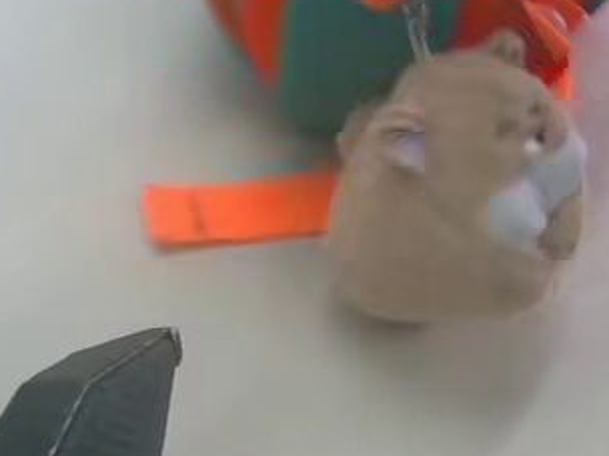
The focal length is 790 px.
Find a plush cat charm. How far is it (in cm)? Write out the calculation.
Pixel: (455, 213)
Edge pixels: (341, 177), (583, 177)
Span in pixels = 583 − 341 = 242 px
Actual span ≈ 6.6 cm
Distance = focal length × actual span ÷ span in pixels = 790 × 6.6 ÷ 242 = 21.5 cm
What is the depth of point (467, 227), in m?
0.208
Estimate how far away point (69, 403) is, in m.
0.072
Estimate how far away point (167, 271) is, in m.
0.241
